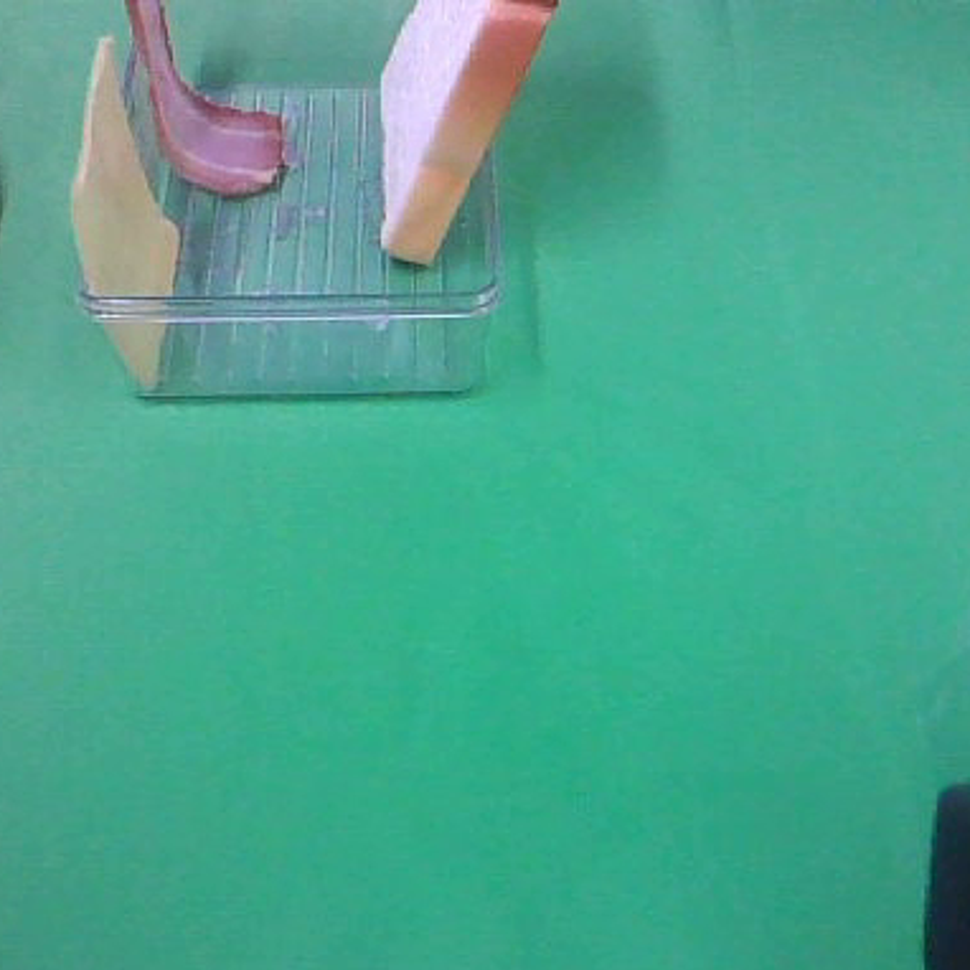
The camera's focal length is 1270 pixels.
**If this photo were printed mirror-reversed across a two-page spread, which page would the bacon strip located at (x=222, y=151) be on, left or right?**
right

**For 'the gripper does not have the bacon strip located at (x=222, y=151) on its ___ side' to be accurate in the camera view, which word goes in the blank, right or left?**
right

